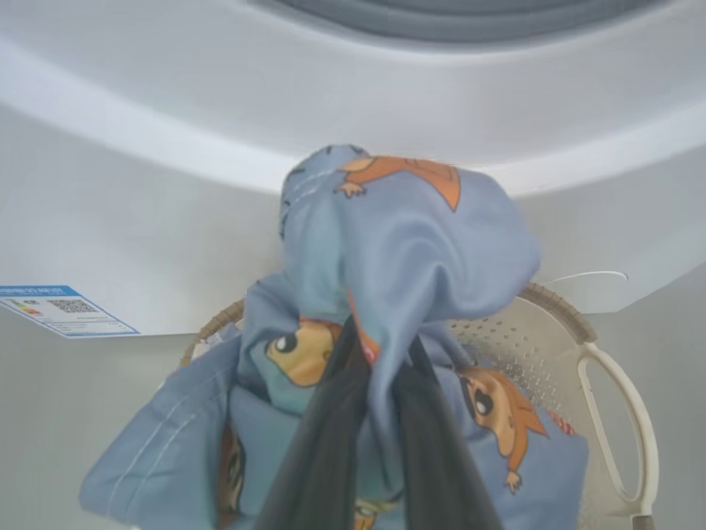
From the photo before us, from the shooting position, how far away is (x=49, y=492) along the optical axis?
33.8 cm

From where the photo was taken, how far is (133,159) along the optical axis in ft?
0.552

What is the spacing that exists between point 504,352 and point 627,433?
0.549ft

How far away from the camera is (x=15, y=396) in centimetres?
38.2

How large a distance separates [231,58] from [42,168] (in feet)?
0.362

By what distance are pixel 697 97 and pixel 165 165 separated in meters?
0.240

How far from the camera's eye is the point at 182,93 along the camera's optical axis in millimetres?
153

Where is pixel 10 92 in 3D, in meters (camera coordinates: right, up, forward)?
(-0.129, 0.065, 0.140)

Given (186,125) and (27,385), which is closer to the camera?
(186,125)

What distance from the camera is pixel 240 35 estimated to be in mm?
132

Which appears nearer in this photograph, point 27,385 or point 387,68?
point 387,68

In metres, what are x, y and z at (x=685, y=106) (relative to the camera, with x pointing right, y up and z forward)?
(0.148, 0.071, 0.143)

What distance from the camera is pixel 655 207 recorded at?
0.188 metres

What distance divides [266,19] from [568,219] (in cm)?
18.4

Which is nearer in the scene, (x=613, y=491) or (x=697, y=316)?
(x=613, y=491)

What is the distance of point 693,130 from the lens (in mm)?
150

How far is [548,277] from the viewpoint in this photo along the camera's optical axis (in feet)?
0.879

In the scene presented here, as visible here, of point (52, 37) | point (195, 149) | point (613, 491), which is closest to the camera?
point (52, 37)

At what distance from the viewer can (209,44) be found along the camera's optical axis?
5.31 inches

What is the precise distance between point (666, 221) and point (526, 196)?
9.5cm

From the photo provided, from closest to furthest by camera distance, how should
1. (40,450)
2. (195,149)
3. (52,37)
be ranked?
(52,37), (195,149), (40,450)

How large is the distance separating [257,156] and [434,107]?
87 mm

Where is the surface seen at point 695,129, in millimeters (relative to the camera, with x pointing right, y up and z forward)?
(160, 64, 149)
